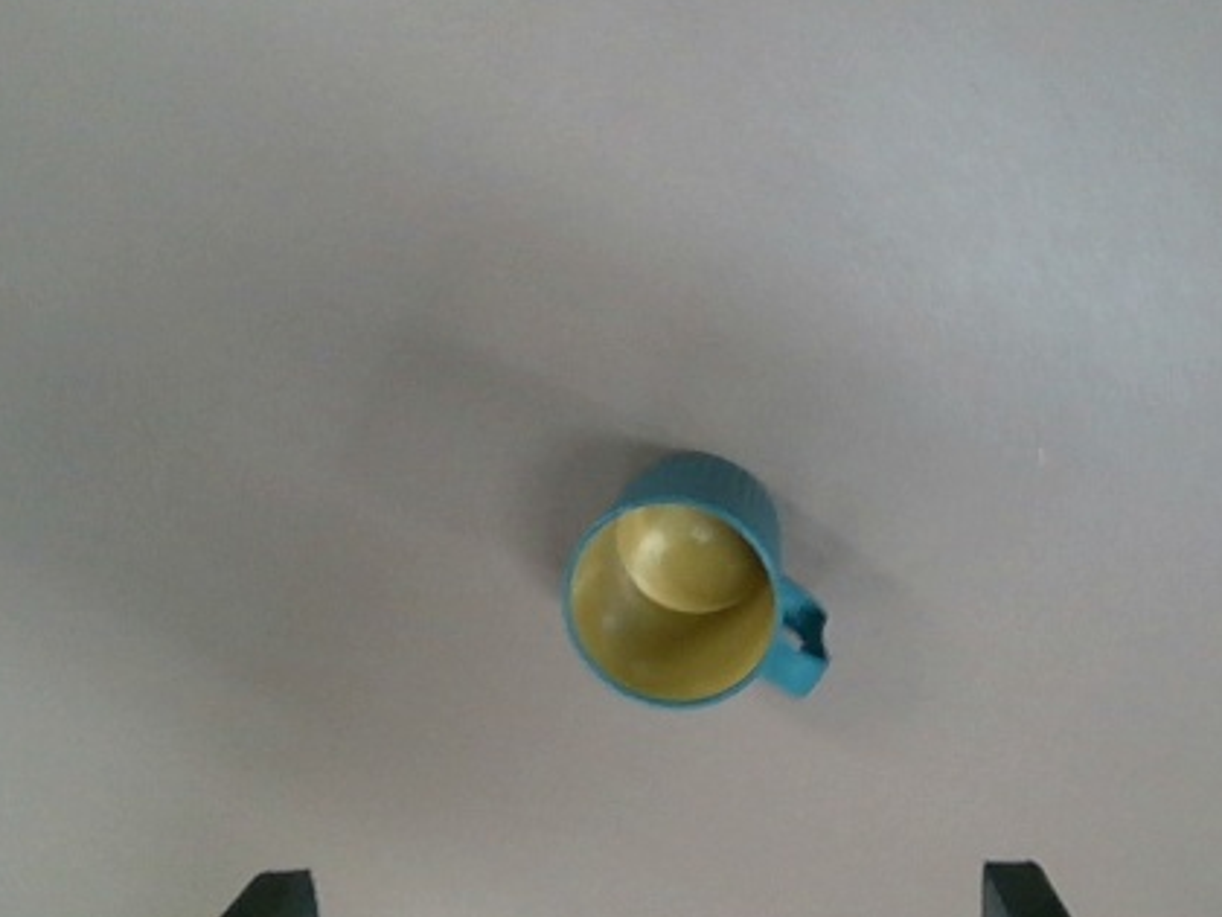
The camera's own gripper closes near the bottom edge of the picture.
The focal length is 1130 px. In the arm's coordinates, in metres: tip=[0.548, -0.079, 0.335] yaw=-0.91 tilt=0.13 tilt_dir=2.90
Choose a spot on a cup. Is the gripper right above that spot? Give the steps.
Cup: pixel (682, 604)
Spot straight below the gripper: (769, 463)
Error right in the picture ≈ -0.039 m
Error up in the picture ≈ -0.062 m
Picture right, in the arm's axes = (cos(yaw), sin(yaw)) = (cos(-0.91), sin(-0.91)) = (0.614, -0.790)
Picture up, in the arm's axes = (-sin(yaw), cos(yaw)) = (0.790, 0.614)
Move = error right * picture right + error up * picture up = -0.039 * (0.614, -0.790) + (-0.062) * (0.790, 0.614) = (-0.073, -0.007) m
Goal = tip + move = (0.548, -0.079) + (-0.073, -0.007) = (0.475, -0.086) m
Length of the move = sqrt((-0.073)^2 + (-0.007)^2) = 0.073 m
Lined up (within 0.02 m)? 0.073 >= 0.02, so no
